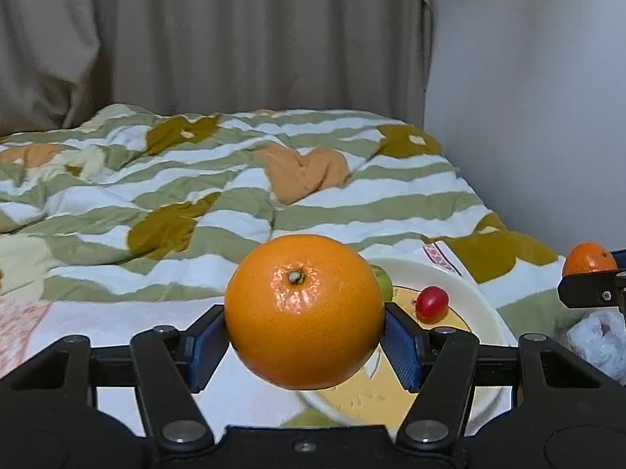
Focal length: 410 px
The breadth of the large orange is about 0.053 metres.
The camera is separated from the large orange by 0.123 metres.
